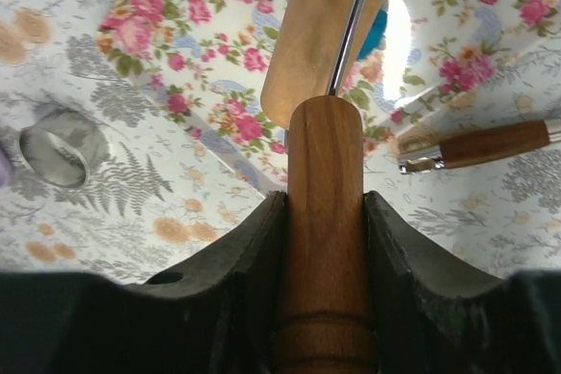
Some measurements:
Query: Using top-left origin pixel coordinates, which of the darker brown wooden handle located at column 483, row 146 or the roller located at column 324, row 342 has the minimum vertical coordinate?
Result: the darker brown wooden handle
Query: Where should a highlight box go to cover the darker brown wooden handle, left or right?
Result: right
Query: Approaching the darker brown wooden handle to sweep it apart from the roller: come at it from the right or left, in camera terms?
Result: left
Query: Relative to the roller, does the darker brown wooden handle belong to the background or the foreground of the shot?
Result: the background
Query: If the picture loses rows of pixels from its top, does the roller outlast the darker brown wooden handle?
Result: yes
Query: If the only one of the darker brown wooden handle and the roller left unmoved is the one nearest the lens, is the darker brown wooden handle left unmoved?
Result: no
